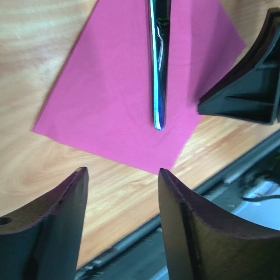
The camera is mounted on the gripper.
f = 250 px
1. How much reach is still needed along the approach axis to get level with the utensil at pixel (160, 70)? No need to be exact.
5 inches
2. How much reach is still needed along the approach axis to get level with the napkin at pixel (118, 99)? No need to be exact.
4 inches
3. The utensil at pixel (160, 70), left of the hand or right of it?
right
